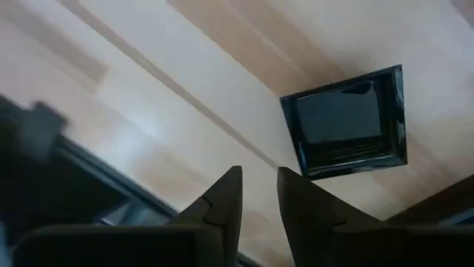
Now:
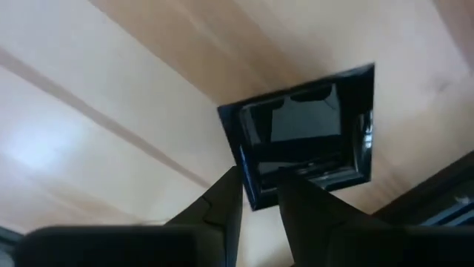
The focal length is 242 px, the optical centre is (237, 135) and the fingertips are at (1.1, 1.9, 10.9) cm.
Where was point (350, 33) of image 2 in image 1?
[382, 42]
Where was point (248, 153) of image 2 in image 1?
[302, 133]
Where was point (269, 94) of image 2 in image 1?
[318, 88]
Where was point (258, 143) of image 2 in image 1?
[311, 128]
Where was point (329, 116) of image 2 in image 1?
[370, 109]
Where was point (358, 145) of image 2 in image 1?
[394, 133]
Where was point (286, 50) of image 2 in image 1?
[331, 56]
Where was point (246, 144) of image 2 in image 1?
[300, 127]
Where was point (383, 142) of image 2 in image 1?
[424, 134]
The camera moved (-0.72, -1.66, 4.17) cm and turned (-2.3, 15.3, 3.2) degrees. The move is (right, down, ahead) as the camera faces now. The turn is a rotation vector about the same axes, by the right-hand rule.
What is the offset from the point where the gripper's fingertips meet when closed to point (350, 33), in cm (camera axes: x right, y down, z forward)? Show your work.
Same point in image 1: (382, 42)
Lens distortion: small
Without the rotation = (382, 42) rotated by (2.3, -15.3, -3.2) degrees = (301, 36)
Disparity in x = 301 − 350 = -49 px
Pixels from centre = 301 − 237 = 64 px
Depth = (focal length × move right − pixels from centre × move ahead) ÷ disparity = (242 × (-0.72) − 64 × 4.17) ÷ (-49) = (-174.24 − 266.88) ÷ (-49) = -441.12 ÷ (-49) = 9.0 cm
Right of the camera = (x − centre x) × depth ÷ focal length = (350 − 237) × 9.0 ÷ 242 = 4.2 cm
Down from the camera = (y − centre y) × depth ÷ focal length = (33 − 135) × 9.0 ÷ 242 = -3.8 cm
Offset = (right, down, depth) − fingertips = (4.2, -3.8, 9.0) − (1.1, 1.9, 10.9) = (3.1, -5.7, -1.9) cm
Between the fingers? no
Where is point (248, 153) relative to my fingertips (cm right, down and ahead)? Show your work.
Same point in image 1: (302, 133)
Lens distortion: small
Without the rotation = (302, 133) rotated by (2.3, -15.3, -3.2) degrees = (235, 122)
Disparity in y = 122 − 153 = -31 px
Pixels from centre = 122 − 135 = -13 px
Depth = (focal length × move down − pixels from centre × move ahead) ÷ disparity = (242 × (-1.66) − (-13) × 4.17) ÷ (-31) = (-401.72 − (-54.21)) ÷ (-31) = -347.51 ÷ (-31) = 11.2 cm
Right of the camera = (x − centre x) × depth ÷ focal length = (248 − 237) × 11.2 ÷ 242 = 0.5 cm
Down from the camera = (y − centre y) × depth ÷ focal length = (153 − 135) × 11.2 ÷ 242 = 0.8 cm
Offset = (right, down, depth) − fingertips = (0.5, 0.8, 11.2) − (1.1, 1.9, 10.9) = (-0.6, -1.1, 0.3) cm
Between the fingers? maybe
